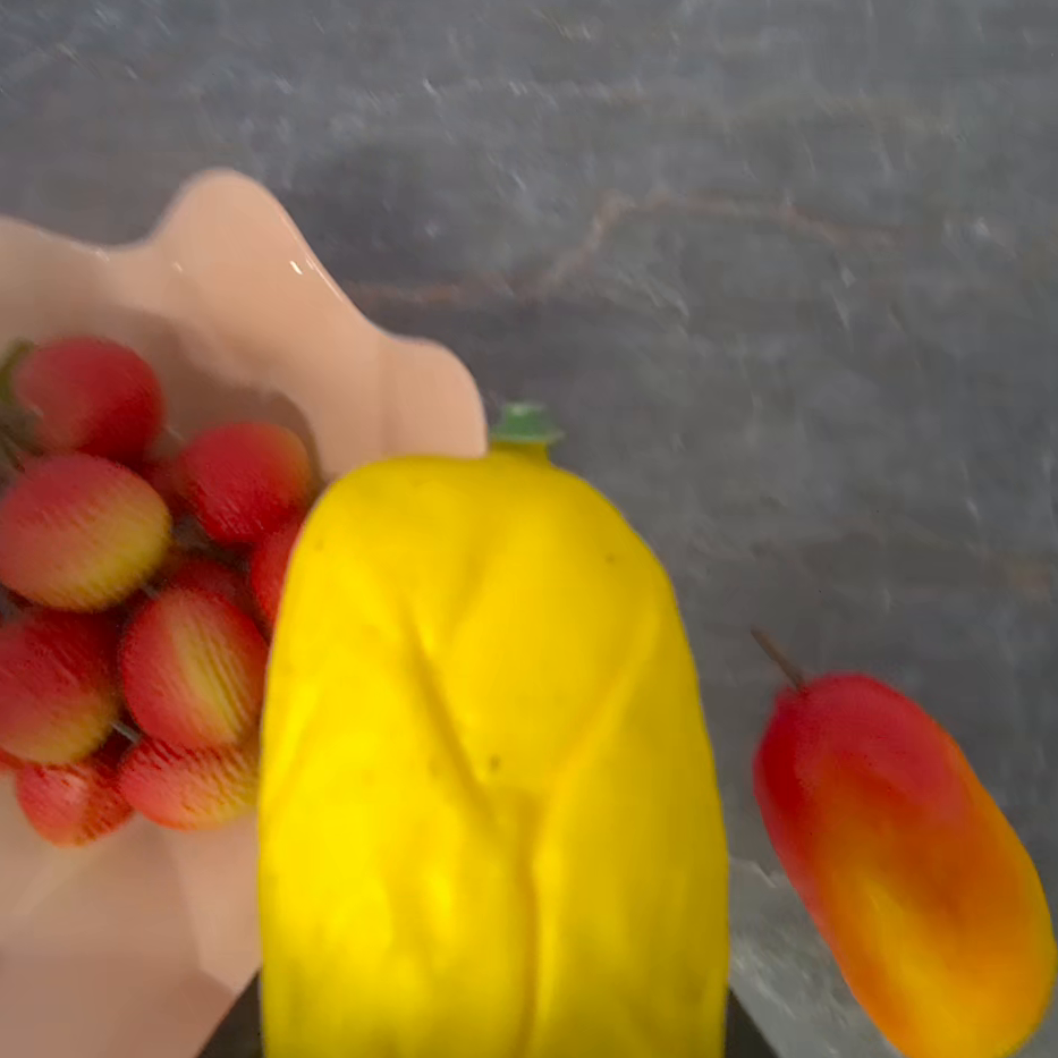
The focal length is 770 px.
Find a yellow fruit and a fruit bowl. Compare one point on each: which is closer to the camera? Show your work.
Yellow fruit: at (488, 793), depth ≈ 5.8 cm
Fruit bowl: at (5, 982), depth ≈ 21.3 cm
Compare the depths: 5.8 < 21.3
Closer: yellow fruit
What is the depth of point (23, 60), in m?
0.364
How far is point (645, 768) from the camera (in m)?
0.061
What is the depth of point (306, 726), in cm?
6.1
